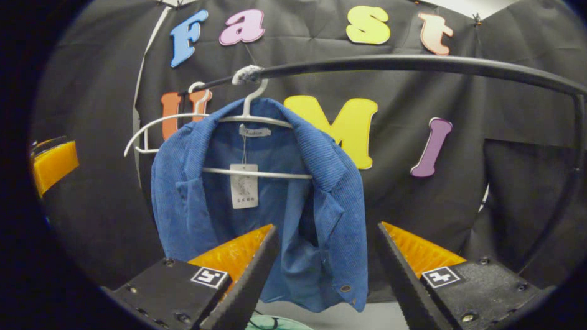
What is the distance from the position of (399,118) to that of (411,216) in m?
0.494

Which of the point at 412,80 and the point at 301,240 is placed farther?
the point at 412,80

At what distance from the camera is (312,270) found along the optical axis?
1.076 feet

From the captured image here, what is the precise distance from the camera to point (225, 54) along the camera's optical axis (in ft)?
2.245

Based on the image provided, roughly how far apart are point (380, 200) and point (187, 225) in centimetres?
70.3

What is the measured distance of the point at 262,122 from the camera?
28.6cm

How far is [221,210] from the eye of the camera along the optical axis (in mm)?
333

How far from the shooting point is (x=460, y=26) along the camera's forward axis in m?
0.485

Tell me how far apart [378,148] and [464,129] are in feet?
1.428

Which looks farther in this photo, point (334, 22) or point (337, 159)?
point (334, 22)

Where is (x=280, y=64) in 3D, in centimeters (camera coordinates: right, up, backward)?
(-6.4, 43.2, -67.1)

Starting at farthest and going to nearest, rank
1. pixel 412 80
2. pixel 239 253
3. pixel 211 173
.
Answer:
1. pixel 412 80
2. pixel 211 173
3. pixel 239 253

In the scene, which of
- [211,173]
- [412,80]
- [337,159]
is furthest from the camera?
[412,80]

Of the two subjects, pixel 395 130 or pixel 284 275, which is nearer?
pixel 284 275

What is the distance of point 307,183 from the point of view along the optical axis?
30.1 centimetres

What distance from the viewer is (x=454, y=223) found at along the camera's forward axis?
708 millimetres

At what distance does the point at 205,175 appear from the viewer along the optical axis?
29.9 centimetres

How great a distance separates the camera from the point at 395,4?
543 mm

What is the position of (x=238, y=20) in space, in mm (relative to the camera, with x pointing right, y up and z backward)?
(-291, 724, -649)

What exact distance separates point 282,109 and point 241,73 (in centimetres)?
9.6

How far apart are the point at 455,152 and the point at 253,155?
81.9 cm

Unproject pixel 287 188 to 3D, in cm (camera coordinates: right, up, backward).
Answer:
(-1.0, -4.6, -33.7)

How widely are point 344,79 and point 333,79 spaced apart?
0.138 feet
